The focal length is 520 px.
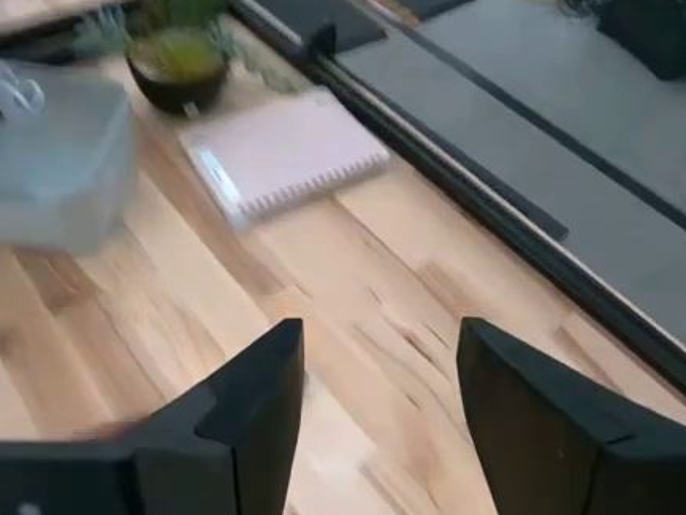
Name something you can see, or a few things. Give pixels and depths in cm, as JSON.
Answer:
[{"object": "white notebook", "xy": [287, 154], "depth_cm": 52.6}]

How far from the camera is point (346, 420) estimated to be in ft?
1.26

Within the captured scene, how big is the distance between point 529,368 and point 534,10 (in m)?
3.12

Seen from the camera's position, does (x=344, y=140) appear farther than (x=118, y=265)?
Yes

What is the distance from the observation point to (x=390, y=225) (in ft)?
1.64

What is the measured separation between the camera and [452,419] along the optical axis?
396 millimetres

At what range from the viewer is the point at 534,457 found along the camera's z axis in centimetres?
7.4

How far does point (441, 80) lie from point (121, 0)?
1817mm

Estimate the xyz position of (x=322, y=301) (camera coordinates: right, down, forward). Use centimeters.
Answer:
(-1.8, 3.8, 44.2)

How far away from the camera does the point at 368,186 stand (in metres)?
0.53

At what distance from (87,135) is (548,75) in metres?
2.36

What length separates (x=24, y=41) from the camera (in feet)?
1.95

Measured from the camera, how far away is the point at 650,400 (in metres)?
0.42

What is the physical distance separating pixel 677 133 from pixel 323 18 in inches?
66.00

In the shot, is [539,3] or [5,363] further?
[539,3]

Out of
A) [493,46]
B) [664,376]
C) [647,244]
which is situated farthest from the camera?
[493,46]

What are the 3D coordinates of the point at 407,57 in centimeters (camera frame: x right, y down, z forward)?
(29.7, -91.6, 234.6)

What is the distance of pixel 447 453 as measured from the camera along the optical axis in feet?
1.25
